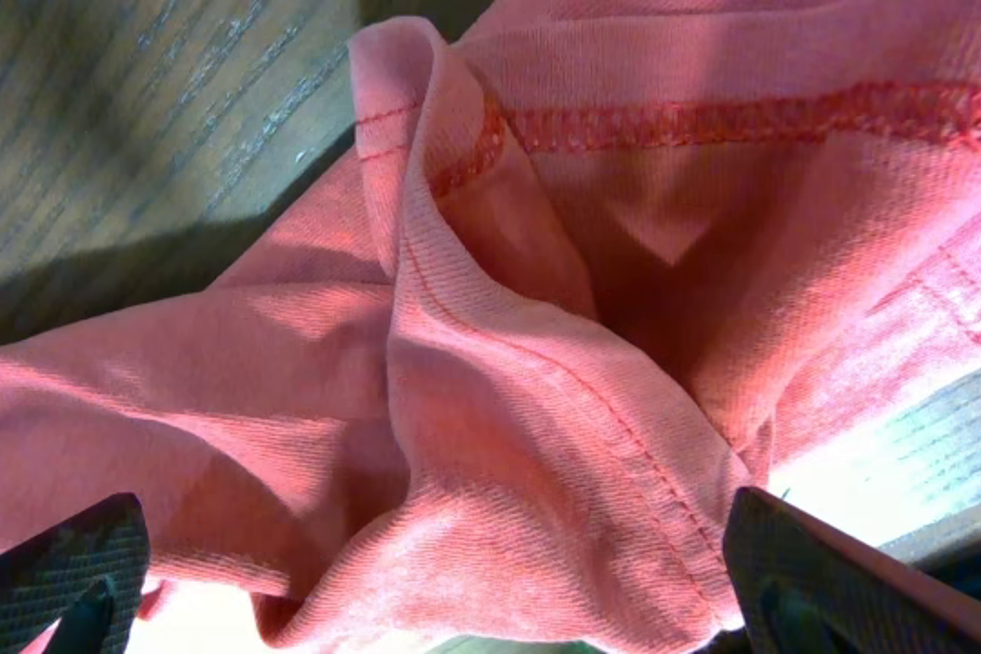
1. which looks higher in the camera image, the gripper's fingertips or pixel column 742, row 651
the gripper's fingertips
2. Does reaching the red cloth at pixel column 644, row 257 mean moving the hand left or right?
right
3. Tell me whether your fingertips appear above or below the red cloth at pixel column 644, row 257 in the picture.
below
